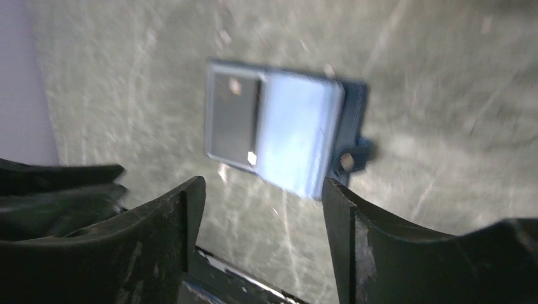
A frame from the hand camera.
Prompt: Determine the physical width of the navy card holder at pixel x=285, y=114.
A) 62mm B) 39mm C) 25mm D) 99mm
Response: D

